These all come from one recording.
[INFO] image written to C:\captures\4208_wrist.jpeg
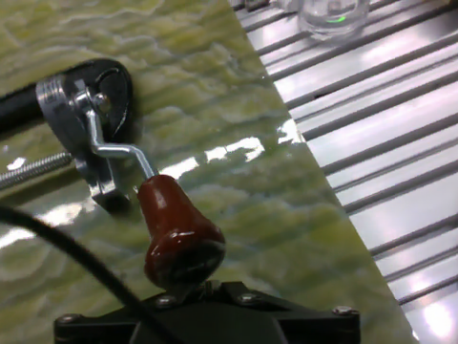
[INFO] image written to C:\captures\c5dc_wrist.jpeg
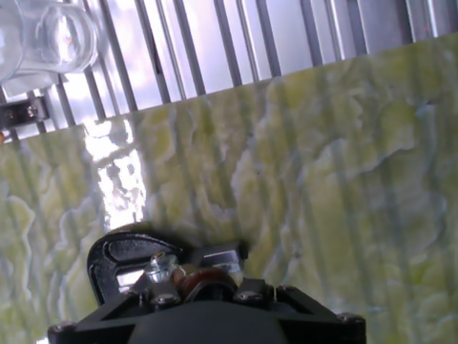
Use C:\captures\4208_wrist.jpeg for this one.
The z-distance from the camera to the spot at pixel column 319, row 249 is 13 inches.
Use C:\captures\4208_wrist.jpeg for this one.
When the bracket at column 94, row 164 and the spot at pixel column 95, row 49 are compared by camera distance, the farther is the spot at pixel column 95, row 49.
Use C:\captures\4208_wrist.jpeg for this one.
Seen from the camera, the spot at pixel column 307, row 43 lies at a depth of 18 inches.
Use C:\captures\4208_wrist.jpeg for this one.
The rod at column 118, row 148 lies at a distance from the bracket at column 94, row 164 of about 2 inches.
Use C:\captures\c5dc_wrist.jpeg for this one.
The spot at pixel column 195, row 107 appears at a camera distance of 18 inches.
